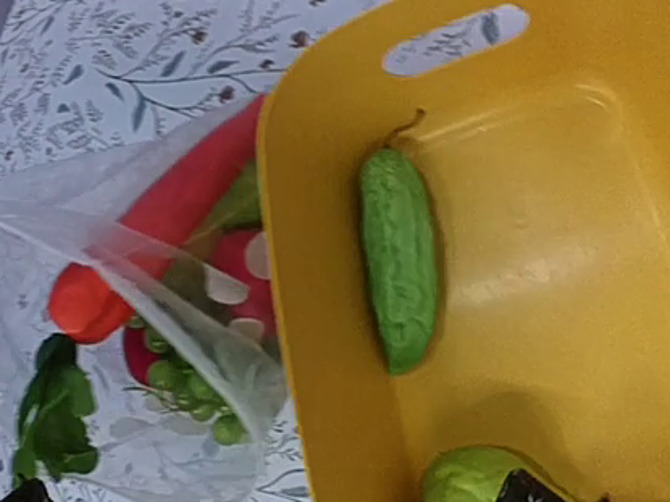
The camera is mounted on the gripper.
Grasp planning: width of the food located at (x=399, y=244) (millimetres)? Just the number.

38

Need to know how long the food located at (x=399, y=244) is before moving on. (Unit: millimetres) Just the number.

130

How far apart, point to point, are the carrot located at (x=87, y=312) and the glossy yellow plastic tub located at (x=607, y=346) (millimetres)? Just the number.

275

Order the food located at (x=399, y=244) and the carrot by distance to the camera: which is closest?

carrot

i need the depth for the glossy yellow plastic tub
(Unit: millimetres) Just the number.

260

